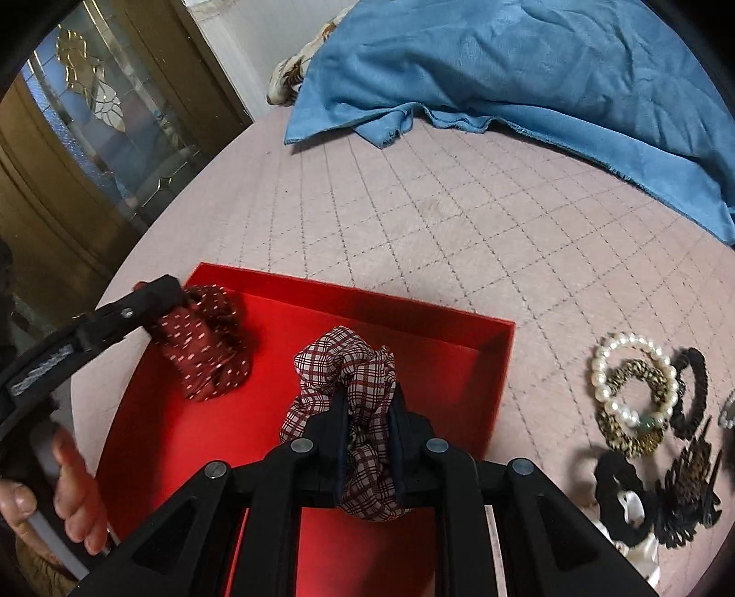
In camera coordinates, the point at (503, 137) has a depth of 256 mm.
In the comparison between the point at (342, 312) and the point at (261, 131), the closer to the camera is the point at (342, 312).
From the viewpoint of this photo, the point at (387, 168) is 265 mm away.
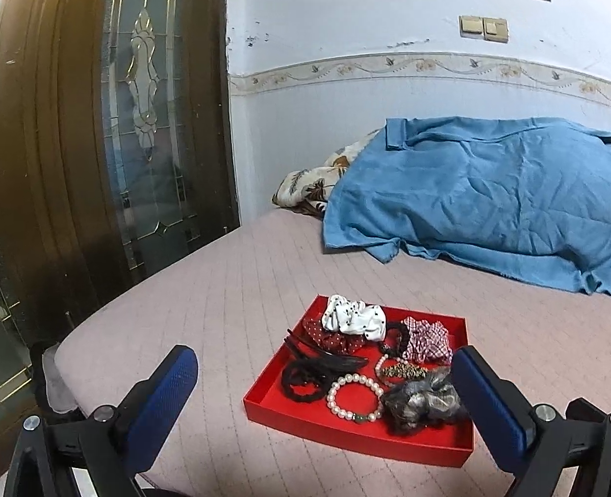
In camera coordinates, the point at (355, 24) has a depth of 887 mm.
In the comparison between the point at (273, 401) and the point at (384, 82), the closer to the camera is the point at (273, 401).
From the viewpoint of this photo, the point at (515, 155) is 638 mm away.
